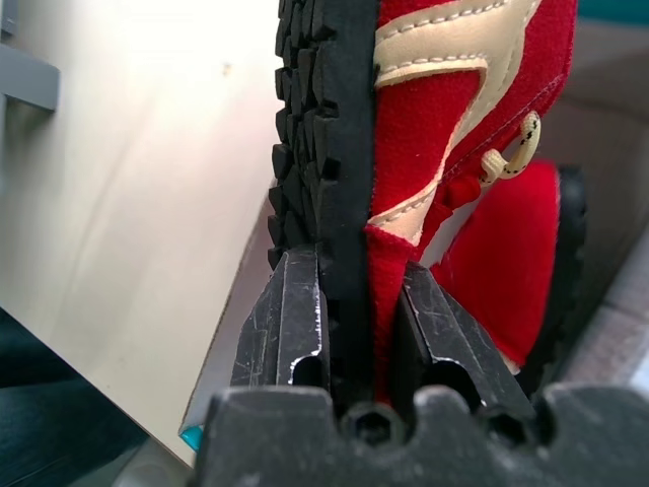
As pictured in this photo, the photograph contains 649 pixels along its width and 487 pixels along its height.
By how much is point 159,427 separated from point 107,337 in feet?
0.261

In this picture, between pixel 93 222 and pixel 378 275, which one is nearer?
pixel 378 275

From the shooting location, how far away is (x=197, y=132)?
0.283 m

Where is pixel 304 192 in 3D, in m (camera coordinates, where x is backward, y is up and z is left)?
(-0.093, 0.012, 0.003)

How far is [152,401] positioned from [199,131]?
190 millimetres

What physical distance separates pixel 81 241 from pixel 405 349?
12.67 inches

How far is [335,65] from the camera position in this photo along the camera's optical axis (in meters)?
0.074

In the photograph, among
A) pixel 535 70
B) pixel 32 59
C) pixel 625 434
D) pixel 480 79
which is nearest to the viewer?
pixel 625 434

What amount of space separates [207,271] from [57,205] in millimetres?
177

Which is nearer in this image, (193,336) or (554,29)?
(554,29)

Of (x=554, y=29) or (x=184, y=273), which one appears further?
(x=184, y=273)

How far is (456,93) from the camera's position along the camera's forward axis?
7.4 cm

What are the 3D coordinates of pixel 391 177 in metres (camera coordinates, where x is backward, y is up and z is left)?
(-0.077, 0.013, -0.014)

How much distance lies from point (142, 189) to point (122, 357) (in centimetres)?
12.4

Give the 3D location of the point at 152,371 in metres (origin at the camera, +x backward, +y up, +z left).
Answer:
(-0.273, -0.089, 0.115)

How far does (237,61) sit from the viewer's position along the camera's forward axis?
0.275 meters

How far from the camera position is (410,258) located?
84 millimetres

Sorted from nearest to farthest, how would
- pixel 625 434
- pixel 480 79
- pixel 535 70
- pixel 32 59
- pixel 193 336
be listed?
pixel 625 434
pixel 480 79
pixel 535 70
pixel 193 336
pixel 32 59

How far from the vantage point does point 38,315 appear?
0.337 meters

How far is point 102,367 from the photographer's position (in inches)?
11.64

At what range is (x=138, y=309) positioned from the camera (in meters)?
0.283

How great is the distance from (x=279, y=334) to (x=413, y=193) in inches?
1.44

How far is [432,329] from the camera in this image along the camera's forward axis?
67 mm
